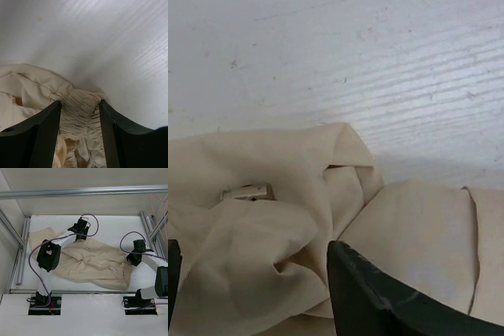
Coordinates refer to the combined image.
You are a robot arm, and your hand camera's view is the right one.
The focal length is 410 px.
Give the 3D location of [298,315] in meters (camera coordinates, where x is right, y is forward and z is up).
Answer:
(-0.016, 0.170, -0.063)

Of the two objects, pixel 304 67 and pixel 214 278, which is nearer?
pixel 214 278

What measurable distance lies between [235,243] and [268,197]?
0.027m

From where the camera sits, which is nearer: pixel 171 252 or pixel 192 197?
pixel 171 252

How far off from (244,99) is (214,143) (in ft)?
0.107

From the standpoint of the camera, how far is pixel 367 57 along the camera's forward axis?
0.655 ft

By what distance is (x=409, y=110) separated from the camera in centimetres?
20.0

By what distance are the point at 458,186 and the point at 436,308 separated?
0.389 feet

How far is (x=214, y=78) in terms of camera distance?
200 millimetres

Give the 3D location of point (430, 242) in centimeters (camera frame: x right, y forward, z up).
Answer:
(3.7, 17.0, -3.0)

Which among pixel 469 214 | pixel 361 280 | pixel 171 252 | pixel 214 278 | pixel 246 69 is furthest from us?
pixel 246 69

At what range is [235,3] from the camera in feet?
0.652

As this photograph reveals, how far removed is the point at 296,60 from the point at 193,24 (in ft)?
0.177

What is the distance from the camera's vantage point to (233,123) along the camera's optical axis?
0.657ft

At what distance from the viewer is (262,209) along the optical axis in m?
0.165

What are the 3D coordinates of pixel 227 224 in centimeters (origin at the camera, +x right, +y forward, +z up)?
(-4.3, 16.0, -2.2)

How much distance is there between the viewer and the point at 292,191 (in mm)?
170

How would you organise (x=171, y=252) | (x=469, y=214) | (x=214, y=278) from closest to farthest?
(x=171, y=252), (x=214, y=278), (x=469, y=214)

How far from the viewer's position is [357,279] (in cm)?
10.4

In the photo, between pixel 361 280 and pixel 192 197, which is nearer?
pixel 361 280

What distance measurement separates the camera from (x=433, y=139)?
0.201m

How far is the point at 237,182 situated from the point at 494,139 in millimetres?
119
